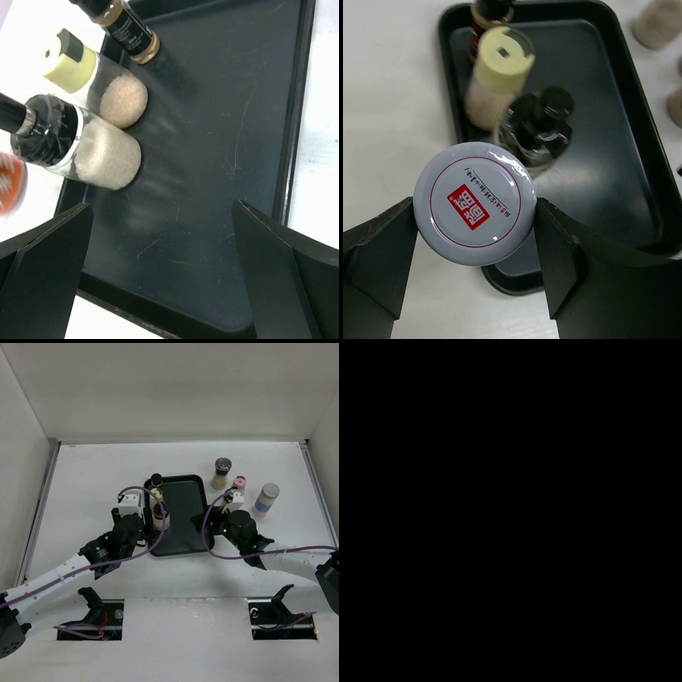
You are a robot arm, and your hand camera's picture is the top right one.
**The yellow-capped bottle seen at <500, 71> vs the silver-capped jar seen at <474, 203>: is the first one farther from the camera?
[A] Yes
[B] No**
A

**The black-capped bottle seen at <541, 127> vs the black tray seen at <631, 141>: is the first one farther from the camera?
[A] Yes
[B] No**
B

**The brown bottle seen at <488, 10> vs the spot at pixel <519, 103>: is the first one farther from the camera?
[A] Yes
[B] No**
A

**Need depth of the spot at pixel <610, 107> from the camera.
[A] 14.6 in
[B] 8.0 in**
A

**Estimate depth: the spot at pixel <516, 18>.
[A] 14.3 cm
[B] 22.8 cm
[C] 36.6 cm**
C

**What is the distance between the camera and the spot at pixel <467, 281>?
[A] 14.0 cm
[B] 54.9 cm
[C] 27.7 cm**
C

